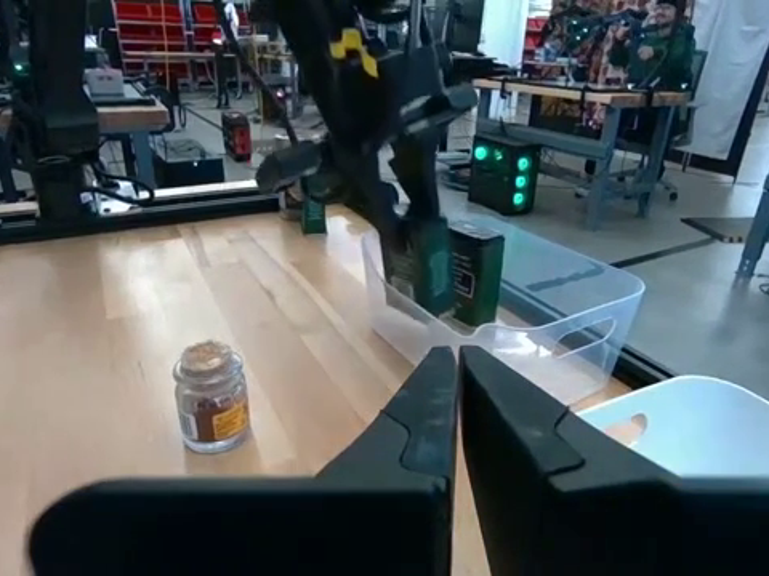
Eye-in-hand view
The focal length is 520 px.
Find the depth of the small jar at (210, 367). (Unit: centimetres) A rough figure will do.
30 centimetres.
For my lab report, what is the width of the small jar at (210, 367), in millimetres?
38 millimetres.
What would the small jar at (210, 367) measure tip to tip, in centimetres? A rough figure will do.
7 centimetres.
